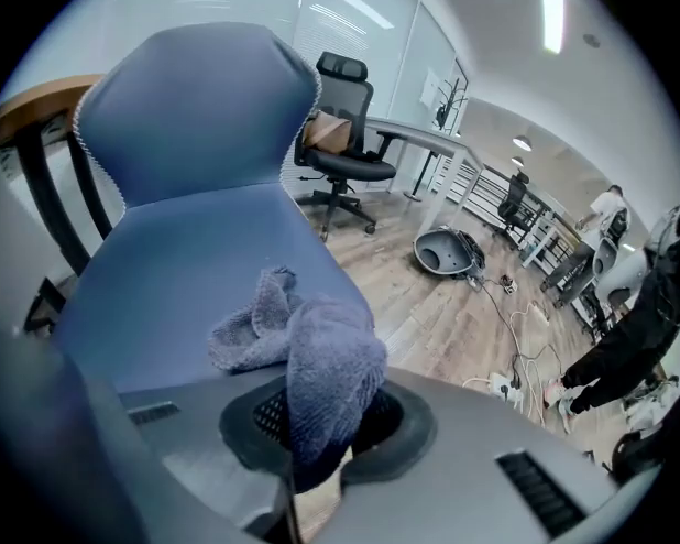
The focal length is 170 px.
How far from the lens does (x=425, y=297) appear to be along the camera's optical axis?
0.793 meters

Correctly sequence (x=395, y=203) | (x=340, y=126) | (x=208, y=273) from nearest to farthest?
(x=208, y=273), (x=340, y=126), (x=395, y=203)

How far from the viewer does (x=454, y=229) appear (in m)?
1.037

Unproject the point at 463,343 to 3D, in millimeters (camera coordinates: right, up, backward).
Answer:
(570, -324, -631)

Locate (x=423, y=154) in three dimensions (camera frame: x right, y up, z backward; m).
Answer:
(1.294, 1.814, -2.122)

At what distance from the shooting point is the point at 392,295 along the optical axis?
76.0 cm

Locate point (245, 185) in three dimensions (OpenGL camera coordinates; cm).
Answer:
(-19.9, 18.5, -30.2)

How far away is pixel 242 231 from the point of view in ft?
0.673

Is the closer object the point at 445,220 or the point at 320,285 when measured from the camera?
the point at 320,285

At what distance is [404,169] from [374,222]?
1.615m

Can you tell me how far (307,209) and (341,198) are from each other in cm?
28.1

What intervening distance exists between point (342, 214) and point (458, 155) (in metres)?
0.876

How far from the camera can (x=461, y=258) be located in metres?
0.979

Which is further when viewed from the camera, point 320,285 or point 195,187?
point 195,187

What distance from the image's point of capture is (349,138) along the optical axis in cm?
92.3

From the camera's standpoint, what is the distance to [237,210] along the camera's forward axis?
0.783 ft

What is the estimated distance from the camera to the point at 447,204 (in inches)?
99.24

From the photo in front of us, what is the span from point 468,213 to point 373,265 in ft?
10.060

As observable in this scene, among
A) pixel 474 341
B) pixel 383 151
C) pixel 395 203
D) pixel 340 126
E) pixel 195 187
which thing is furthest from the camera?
pixel 395 203

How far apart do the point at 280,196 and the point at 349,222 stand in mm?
923

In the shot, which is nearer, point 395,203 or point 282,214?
point 282,214

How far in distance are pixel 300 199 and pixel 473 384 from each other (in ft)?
4.688

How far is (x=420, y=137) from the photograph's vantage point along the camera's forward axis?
803 mm
